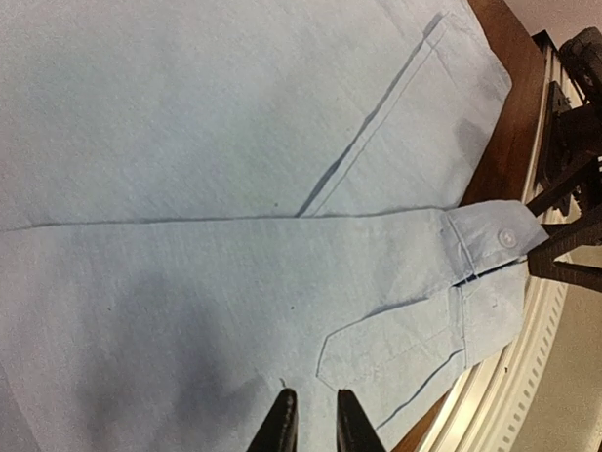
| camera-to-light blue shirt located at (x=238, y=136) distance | 14.3 cm. |
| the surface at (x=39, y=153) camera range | 10.5 cm. |
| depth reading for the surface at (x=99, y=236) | 11.0 cm. |
